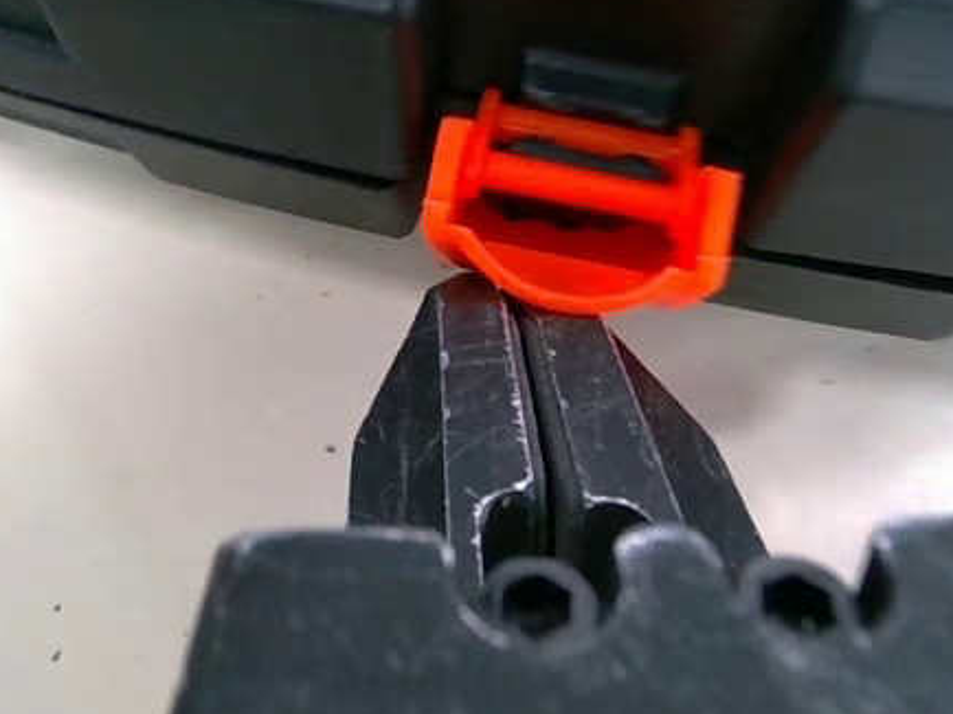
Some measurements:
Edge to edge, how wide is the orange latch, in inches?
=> around 0.7 inches
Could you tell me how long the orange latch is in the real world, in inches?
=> around 1.1 inches
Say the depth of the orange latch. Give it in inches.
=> around 3.4 inches
